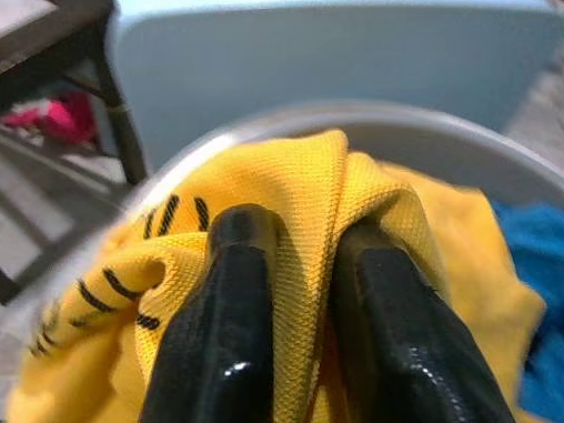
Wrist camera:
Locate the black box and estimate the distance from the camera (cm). not visible
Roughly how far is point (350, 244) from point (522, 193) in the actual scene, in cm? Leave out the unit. 31.8
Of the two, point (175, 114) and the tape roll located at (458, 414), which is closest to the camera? not in view
